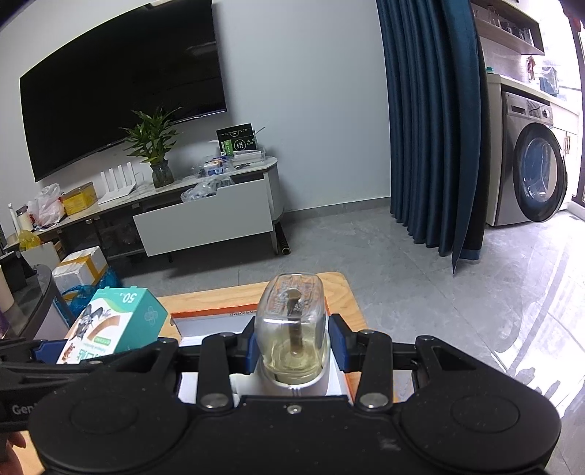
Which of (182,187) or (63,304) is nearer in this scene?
(63,304)

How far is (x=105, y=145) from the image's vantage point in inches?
47.28

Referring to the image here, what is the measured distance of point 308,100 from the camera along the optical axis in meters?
1.34

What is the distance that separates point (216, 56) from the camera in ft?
3.59

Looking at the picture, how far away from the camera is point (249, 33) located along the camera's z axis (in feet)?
3.61

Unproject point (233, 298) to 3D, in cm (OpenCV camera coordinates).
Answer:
(-11.0, 7.6, 47.7)

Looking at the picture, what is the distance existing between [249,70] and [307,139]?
53.0 centimetres

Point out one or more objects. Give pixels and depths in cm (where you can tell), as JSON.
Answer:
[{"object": "silver front-loading washing machine", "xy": [530, 164]}, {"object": "large black curved television", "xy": [121, 91], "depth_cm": 106.6}, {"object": "dark glass vase", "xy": [162, 175]}, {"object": "long low media cabinet", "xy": [205, 204], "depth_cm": 108.5}]

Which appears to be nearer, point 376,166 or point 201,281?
point 201,281

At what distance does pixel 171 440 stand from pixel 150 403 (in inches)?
0.54

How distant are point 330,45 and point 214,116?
2.541 ft

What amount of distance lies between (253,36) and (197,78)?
387 millimetres

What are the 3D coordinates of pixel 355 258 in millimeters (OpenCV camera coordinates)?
(288, 13, 1268)

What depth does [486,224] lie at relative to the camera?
138.3 centimetres

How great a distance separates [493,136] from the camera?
43.09 inches

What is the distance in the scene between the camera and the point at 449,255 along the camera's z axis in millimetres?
1167

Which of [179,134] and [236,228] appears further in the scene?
[179,134]

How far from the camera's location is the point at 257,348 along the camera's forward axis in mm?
108
